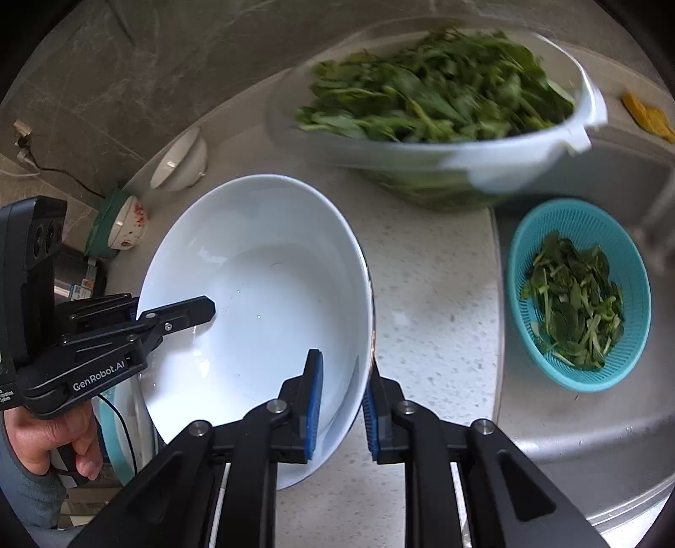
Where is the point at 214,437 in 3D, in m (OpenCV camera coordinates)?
(-0.038, 0.045, 0.064)

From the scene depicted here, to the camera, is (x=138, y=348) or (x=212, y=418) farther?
(x=212, y=418)

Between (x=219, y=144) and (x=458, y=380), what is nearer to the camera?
(x=458, y=380)

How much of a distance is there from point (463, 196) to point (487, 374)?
0.298 feet

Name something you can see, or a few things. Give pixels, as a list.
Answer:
- steel sink (591, 434)

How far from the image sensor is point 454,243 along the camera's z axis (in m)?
0.130

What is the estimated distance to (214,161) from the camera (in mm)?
321

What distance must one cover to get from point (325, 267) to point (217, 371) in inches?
3.91

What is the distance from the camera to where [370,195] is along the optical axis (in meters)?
0.166

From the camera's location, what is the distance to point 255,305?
0.155 meters

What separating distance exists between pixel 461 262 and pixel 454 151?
0.214 feet

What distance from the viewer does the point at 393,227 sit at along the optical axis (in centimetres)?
15.1

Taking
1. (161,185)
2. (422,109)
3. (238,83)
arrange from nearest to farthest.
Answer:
(422,109)
(238,83)
(161,185)

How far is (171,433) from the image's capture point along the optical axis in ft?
0.371

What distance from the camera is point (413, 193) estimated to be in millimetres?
130

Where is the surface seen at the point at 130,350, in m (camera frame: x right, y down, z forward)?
(-0.114, 0.033, 0.105)

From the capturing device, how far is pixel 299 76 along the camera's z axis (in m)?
0.153

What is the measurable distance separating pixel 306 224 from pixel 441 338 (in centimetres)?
8.8
